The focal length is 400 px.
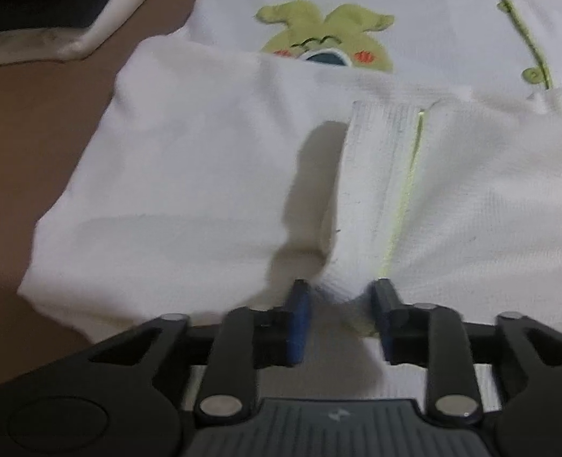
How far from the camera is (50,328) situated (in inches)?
7.31

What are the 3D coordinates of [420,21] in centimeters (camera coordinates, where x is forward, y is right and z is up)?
(26.8, 10.4, 16.1)

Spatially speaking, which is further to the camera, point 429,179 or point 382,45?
point 382,45

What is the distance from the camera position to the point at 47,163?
239 millimetres

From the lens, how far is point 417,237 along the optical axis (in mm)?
157

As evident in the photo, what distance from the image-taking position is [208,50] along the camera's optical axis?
0.25 metres

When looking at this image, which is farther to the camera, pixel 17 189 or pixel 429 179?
pixel 17 189

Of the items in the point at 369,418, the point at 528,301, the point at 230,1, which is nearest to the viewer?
the point at 369,418

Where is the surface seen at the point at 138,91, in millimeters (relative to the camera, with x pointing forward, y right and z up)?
(241, -95, 88)

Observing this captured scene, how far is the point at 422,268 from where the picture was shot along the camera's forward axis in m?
0.15

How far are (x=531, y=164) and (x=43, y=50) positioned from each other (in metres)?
0.38

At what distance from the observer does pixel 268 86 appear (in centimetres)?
22.9

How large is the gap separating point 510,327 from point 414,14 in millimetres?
275

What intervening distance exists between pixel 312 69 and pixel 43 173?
0.623ft

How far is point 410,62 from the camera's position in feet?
0.81

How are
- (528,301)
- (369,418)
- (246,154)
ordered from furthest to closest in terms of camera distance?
(246,154) → (528,301) → (369,418)

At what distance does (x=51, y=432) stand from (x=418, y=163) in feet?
0.55

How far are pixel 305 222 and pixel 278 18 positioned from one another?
18.5cm

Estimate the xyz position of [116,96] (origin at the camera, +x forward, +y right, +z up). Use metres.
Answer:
(0.243, -0.112, 0.086)

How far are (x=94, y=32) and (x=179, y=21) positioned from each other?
74mm

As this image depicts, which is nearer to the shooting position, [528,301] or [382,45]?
[528,301]

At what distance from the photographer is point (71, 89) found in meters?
0.27

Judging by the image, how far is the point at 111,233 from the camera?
0.19 m
